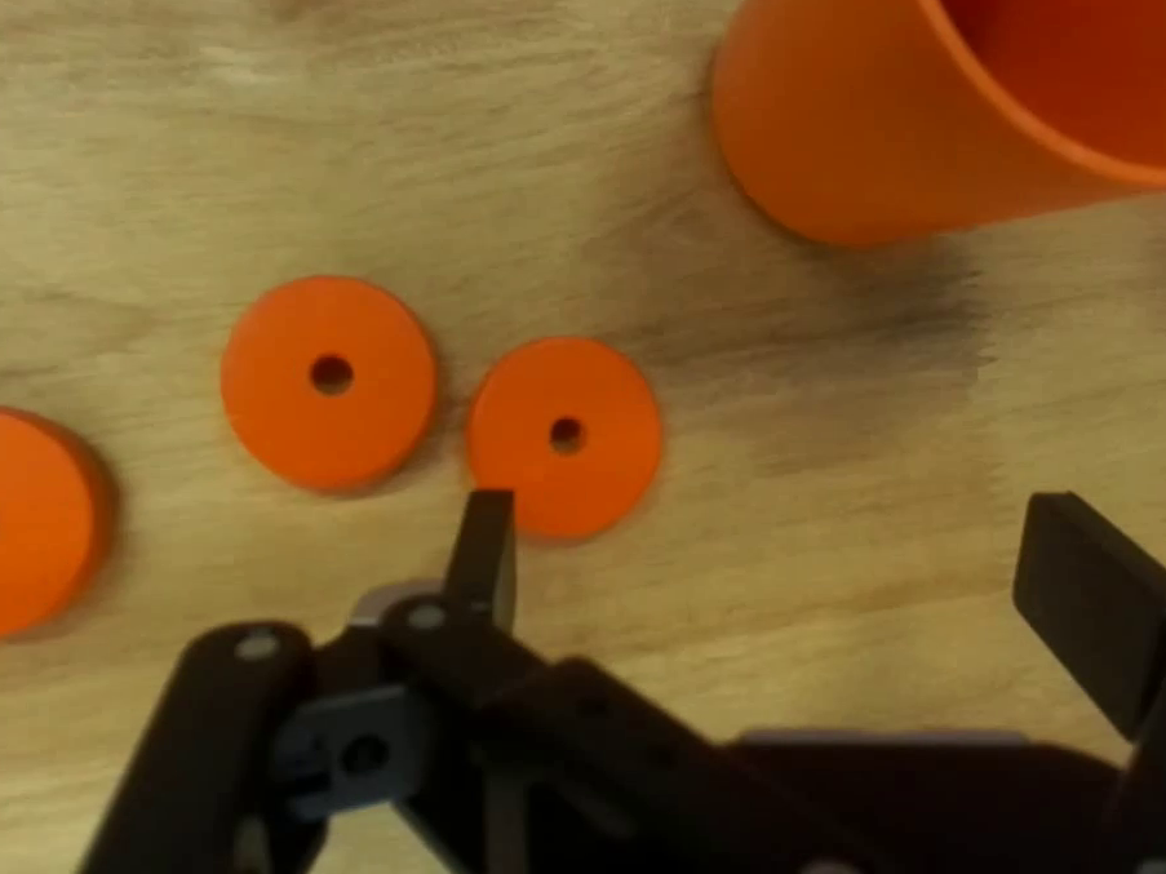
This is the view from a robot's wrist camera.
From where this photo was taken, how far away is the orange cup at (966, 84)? 11.3 centimetres
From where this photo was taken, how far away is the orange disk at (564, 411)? 17.3 centimetres
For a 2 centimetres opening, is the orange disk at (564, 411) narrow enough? No
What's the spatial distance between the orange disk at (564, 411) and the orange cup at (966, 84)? 8.7 centimetres
